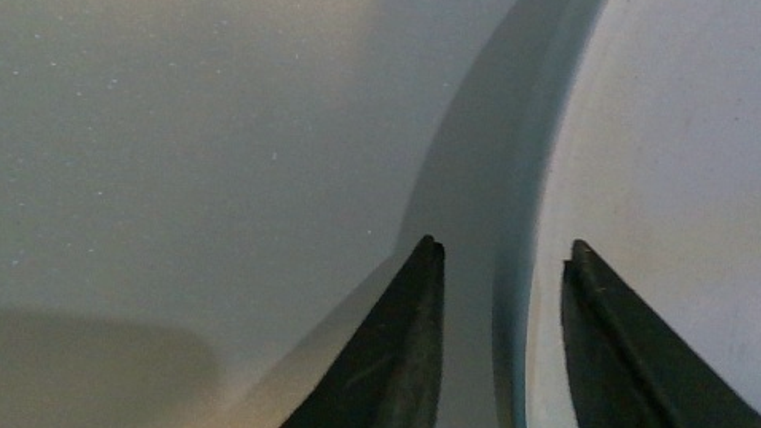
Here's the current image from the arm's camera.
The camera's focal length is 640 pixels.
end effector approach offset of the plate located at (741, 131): 3.4 centimeters.
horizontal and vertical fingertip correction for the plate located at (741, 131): Right: 5.2 centimeters, then up: 0.4 centimeters.
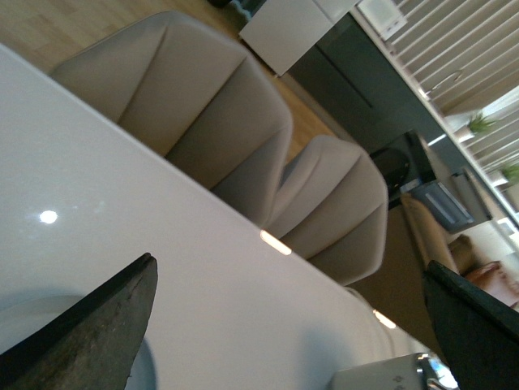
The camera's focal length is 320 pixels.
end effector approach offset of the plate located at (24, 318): 14.2 centimeters.
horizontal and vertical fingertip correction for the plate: Left: 24.4 centimeters, then down: 19.5 centimeters.
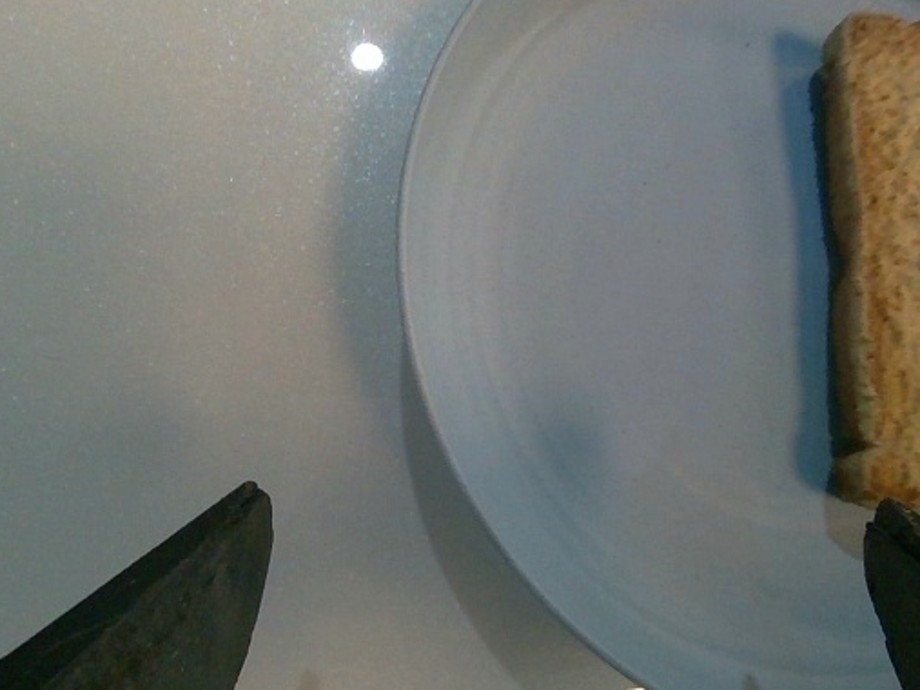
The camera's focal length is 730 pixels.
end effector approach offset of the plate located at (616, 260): 8.4 centimeters.
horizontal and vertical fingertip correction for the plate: Right: 1.9 centimeters, then up: 0.4 centimeters.
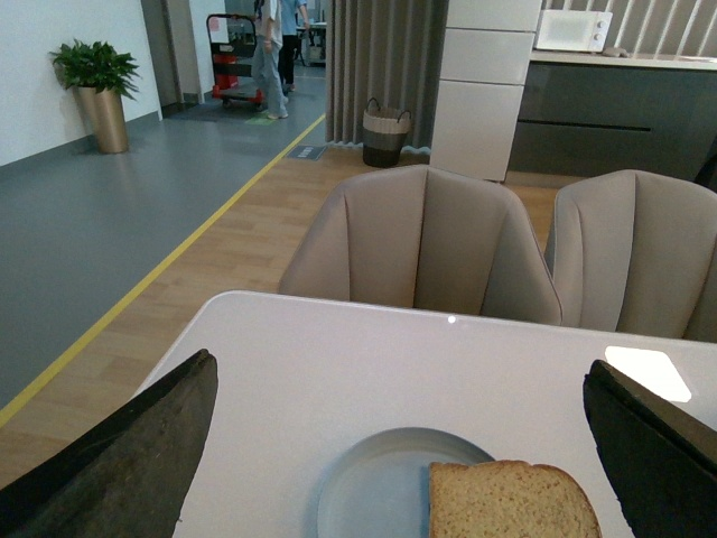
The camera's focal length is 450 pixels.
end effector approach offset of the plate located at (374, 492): 19.8 centimeters.
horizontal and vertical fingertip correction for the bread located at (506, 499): Right: 12.4 centimeters, then down: 30.2 centimeters.
